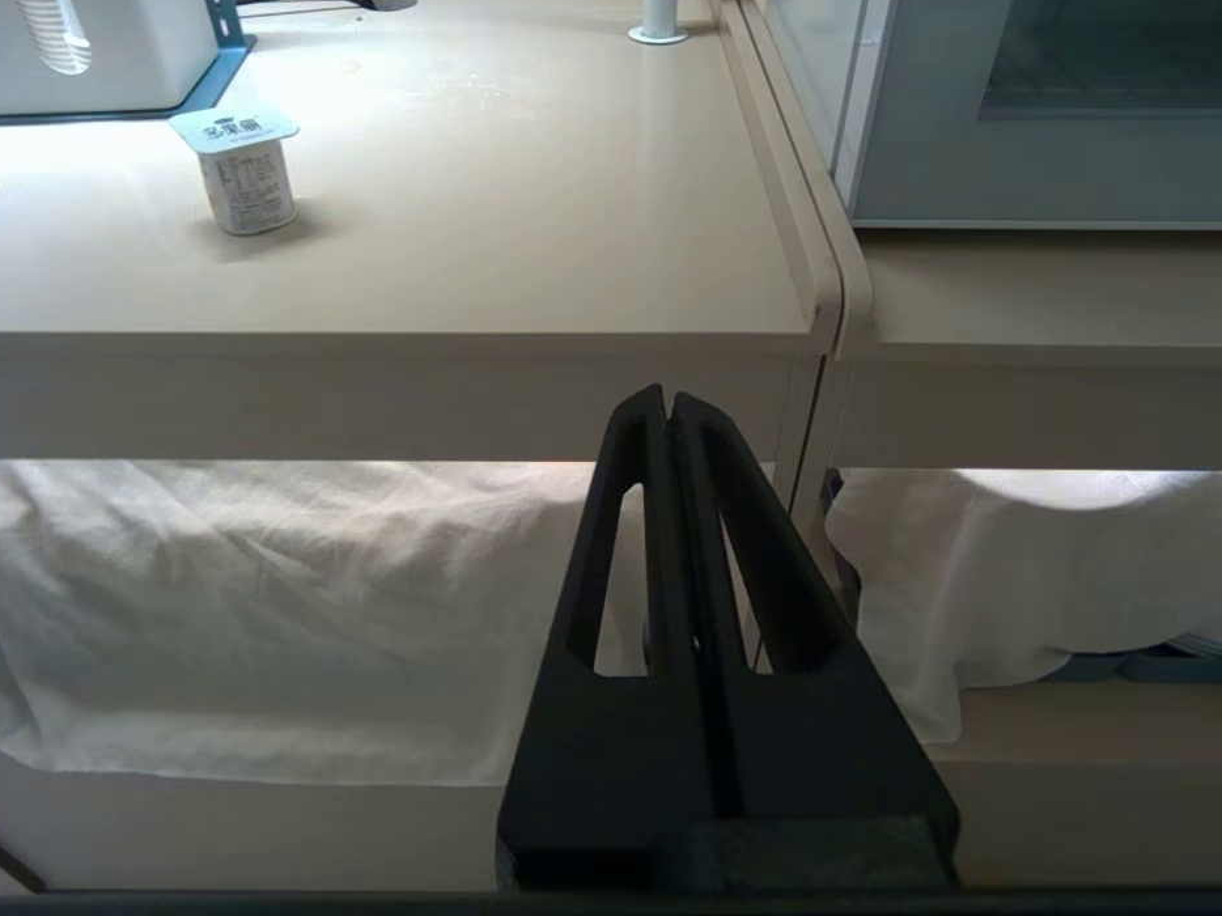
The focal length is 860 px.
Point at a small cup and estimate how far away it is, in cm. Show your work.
Pixel: (236, 135)
Edge pixels: (233, 109), (241, 234)
Size in pixels = √((241 − 233)² + (234 − 109)²) = 125 px
Real size ≈ 7.4 cm
Distance from the camera = focal length × real size / size in pixels = 860 × 7.4 / 125 = 50.9 cm
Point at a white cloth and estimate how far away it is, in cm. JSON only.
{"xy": [236, 619], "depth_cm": 79.7}
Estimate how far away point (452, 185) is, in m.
0.580
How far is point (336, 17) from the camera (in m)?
0.860
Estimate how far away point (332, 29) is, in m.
0.832
